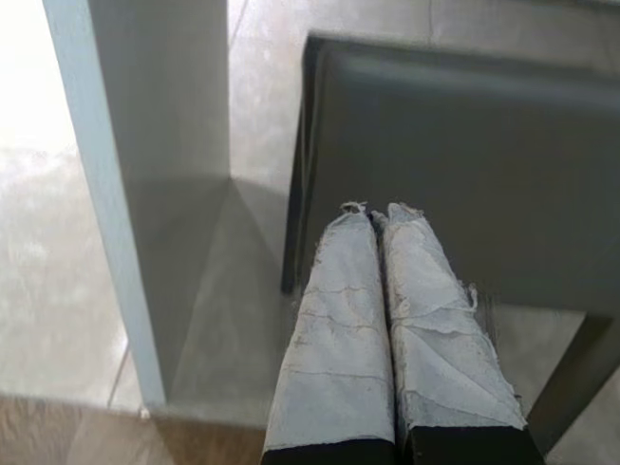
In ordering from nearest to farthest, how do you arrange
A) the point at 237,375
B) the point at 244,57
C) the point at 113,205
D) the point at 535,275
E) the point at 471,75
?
the point at 471,75
the point at 535,275
the point at 113,205
the point at 237,375
the point at 244,57

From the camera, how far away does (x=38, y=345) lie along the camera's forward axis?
110.2 cm

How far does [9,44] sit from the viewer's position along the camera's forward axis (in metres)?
1.698

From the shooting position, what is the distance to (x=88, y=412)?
1.028 metres

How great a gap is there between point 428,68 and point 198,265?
83.6 centimetres

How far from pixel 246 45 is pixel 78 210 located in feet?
2.385

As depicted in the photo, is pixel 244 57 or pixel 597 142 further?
pixel 244 57

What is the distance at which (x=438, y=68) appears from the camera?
420 mm

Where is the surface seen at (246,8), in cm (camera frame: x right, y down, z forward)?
(-19.1, -67.6, 190.0)

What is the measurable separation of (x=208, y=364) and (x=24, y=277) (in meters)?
0.407

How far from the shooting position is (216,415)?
3.435 ft

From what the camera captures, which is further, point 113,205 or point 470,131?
point 113,205

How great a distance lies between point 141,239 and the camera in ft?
2.523

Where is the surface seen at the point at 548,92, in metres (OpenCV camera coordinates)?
(0.163, -0.096, 0.425)

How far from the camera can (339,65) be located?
0.424m

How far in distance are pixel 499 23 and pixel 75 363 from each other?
162.4 centimetres

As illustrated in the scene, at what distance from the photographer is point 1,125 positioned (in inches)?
58.30

